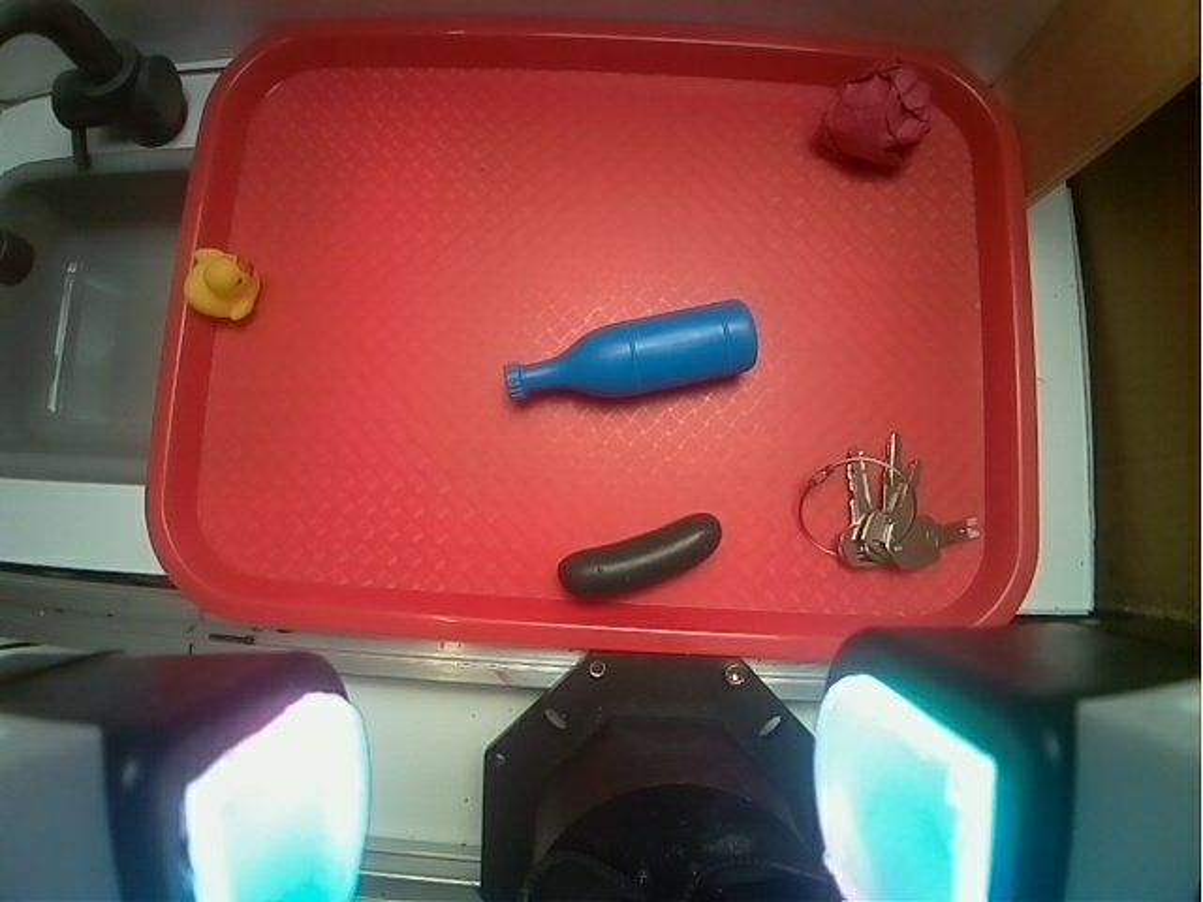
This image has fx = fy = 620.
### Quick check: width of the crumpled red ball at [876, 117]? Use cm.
5.1

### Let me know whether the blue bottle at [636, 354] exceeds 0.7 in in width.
yes

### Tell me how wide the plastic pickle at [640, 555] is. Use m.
0.021

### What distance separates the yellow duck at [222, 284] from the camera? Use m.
0.284

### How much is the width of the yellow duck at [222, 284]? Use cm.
3.4

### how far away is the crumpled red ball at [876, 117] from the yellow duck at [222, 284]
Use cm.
31.7

